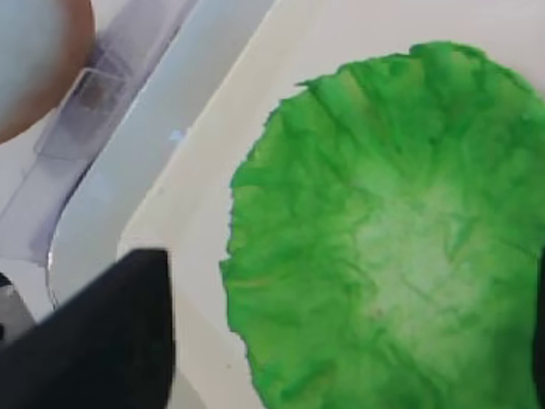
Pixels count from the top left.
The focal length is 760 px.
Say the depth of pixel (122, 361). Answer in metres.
I'd say 0.103 metres.
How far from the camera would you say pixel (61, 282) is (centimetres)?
That's 29.7 centimetres.
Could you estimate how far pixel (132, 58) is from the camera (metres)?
It's roughly 0.319 metres from the lens.
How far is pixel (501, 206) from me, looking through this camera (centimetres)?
Somewhere near 20.2 centimetres.
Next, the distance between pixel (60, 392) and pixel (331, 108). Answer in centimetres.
Around 14.9 centimetres, point to point.
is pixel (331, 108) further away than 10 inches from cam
no
